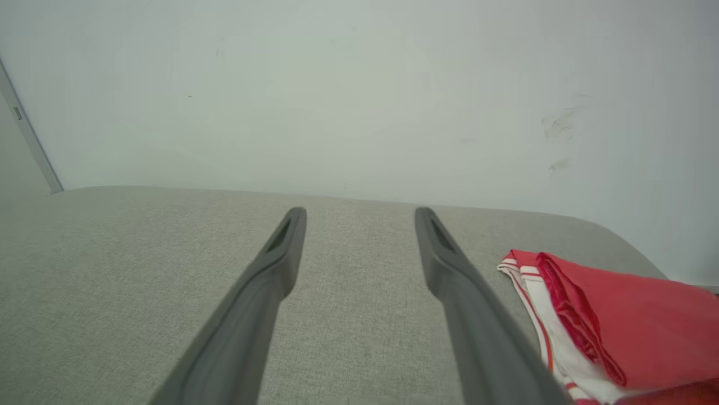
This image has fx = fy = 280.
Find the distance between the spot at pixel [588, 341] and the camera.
roughly 20.1 cm
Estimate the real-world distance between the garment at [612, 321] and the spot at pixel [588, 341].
roughly 2.8 cm
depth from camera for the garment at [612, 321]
roughly 20.6 cm
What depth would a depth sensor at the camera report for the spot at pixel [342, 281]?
roughly 29.2 cm
